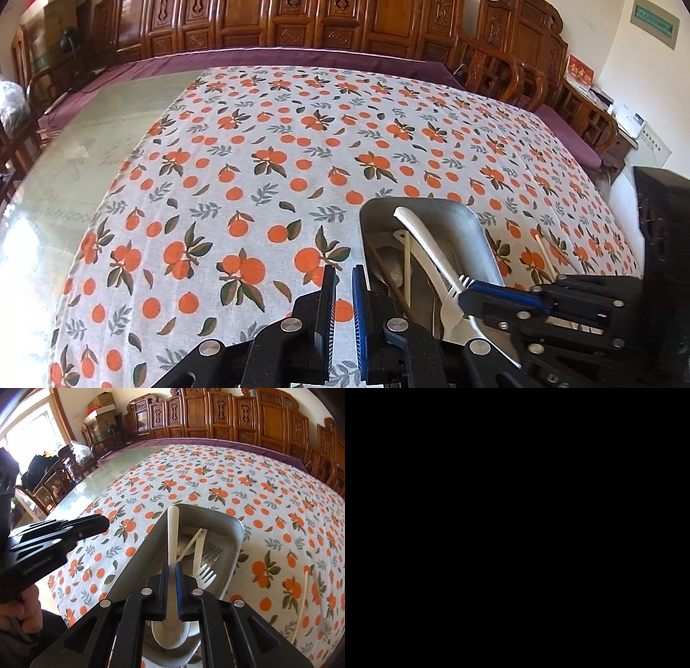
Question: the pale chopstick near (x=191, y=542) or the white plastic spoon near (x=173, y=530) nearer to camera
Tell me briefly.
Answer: The white plastic spoon is closer to the camera.

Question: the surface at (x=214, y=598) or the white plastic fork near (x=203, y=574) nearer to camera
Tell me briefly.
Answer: The surface at (x=214, y=598) is closer to the camera.

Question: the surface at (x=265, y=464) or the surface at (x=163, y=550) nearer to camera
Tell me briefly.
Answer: The surface at (x=163, y=550) is closer to the camera.

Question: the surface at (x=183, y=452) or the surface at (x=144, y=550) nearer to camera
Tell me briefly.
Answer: The surface at (x=144, y=550) is closer to the camera.

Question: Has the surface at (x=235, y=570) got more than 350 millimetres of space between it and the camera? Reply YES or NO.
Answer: NO

